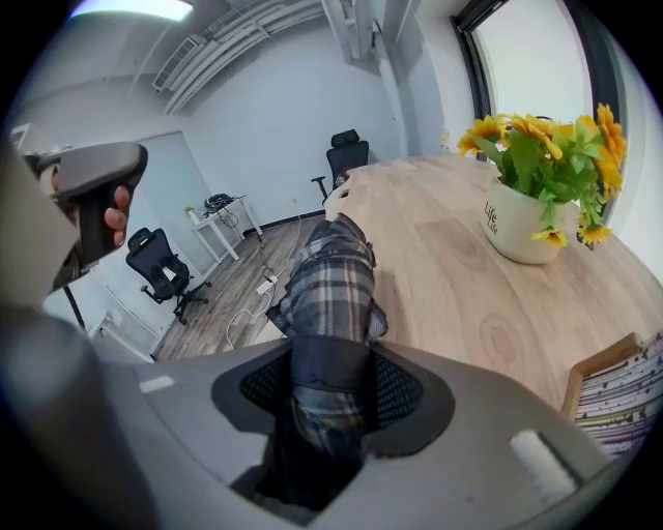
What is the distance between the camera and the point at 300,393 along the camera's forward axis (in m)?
0.07

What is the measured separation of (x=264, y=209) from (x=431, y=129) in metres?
2.51

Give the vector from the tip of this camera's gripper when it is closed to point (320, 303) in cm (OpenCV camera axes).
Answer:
(0.0, -2.9, -1.9)

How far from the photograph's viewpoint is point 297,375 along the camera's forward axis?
7.6 cm

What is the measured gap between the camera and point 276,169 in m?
2.03

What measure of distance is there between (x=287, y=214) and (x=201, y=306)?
1.86 meters

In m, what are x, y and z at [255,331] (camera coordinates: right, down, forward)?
(-0.609, 0.545, 1.085)

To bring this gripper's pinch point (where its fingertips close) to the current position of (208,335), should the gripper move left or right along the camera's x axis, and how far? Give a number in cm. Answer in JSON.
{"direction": "left", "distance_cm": 117.7}

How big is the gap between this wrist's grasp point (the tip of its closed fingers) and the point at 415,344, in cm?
7.6

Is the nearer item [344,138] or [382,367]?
[382,367]

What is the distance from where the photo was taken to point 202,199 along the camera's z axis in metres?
2.06

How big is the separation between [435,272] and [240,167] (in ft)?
9.36

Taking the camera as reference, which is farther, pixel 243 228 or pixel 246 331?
pixel 243 228

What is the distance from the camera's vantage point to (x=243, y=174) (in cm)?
208.5

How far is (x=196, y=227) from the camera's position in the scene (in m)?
1.86

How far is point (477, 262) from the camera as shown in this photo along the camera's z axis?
14.3 centimetres

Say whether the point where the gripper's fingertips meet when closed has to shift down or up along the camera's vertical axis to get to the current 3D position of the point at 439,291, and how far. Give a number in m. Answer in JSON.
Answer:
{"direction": "up", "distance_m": 0.024}

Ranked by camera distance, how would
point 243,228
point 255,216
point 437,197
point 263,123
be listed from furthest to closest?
point 243,228, point 255,216, point 263,123, point 437,197

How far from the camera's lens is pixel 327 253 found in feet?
0.34

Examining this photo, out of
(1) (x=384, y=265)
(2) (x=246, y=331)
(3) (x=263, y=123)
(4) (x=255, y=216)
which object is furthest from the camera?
(4) (x=255, y=216)

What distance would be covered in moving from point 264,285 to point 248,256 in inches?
36.99

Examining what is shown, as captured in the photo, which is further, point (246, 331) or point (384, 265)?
point (246, 331)

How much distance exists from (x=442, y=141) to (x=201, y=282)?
3.16 m

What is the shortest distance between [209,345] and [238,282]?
800 millimetres

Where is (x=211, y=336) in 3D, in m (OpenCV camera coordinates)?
(-1.126, 0.696, 1.149)

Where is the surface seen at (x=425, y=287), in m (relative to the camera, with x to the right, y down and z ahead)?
(0.096, 0.026, 0.148)

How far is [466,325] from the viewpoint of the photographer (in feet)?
0.34
